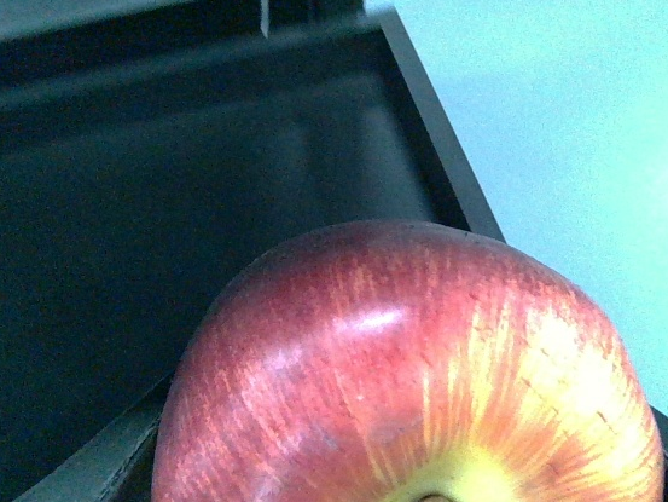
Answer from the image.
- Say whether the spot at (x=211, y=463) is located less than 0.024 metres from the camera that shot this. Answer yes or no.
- No.
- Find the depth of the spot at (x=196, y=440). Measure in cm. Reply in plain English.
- In this image, the depth of the spot at (x=196, y=440) is roughly 6.0 centimetres.
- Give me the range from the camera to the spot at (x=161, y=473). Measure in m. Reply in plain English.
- From the viewpoint of this photo, the spot at (x=161, y=473) is 0.065 metres away.
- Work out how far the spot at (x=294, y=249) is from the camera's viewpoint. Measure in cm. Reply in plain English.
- Looking through the camera, the spot at (x=294, y=249) is about 7.1 centimetres away.
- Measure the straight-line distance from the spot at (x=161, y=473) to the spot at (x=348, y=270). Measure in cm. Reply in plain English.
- The 3D distance between the spot at (x=161, y=473) and the spot at (x=348, y=270) comes to 3.8 centimetres.
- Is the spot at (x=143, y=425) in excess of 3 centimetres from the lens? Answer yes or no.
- Yes.
